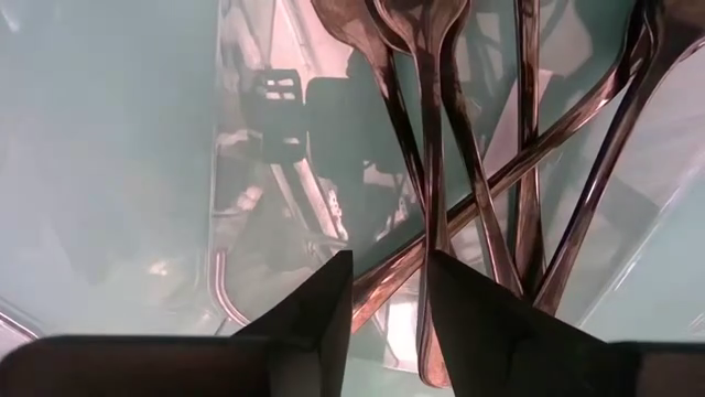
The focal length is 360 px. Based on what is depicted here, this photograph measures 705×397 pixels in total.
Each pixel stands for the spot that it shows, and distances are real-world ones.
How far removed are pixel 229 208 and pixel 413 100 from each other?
0.073 metres

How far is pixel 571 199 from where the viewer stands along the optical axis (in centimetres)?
11.2

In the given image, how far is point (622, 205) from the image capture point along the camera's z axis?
111 millimetres

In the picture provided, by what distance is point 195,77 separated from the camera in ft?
0.347

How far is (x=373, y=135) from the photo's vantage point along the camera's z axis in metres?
0.109

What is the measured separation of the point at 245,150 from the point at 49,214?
84 millimetres

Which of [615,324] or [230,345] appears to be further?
[615,324]

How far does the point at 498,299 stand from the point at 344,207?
0.203 ft

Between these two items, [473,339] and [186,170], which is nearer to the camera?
[473,339]

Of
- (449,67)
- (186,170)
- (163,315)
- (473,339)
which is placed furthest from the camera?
(163,315)

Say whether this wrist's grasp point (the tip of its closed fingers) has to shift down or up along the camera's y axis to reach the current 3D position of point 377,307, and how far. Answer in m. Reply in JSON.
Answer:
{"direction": "down", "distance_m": 0.019}

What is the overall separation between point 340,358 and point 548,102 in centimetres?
8.8

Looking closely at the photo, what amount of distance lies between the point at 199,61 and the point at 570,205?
122 millimetres

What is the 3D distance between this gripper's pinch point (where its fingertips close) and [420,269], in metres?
0.022

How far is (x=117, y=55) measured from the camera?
0.104 meters

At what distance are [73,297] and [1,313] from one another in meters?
0.039

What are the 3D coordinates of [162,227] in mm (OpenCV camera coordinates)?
(-72, 9, 132)

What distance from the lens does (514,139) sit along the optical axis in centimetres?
10.4

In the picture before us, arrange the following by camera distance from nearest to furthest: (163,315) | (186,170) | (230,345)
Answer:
1. (230,345)
2. (186,170)
3. (163,315)

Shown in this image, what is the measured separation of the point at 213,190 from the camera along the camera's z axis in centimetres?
12.3

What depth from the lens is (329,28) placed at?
95 mm

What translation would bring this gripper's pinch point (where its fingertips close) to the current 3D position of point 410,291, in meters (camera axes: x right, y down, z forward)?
(0.010, 0.014, 0.023)

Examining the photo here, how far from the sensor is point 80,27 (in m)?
0.101

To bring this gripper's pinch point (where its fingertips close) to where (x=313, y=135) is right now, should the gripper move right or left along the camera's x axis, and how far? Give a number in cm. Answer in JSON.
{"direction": "left", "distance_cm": 2.3}

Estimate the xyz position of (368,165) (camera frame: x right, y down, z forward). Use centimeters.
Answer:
(0.4, -1.2, 11.4)

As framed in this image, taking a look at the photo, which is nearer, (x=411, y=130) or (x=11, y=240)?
(x=411, y=130)

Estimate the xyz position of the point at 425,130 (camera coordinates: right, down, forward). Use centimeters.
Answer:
(2.0, -2.1, 10.3)
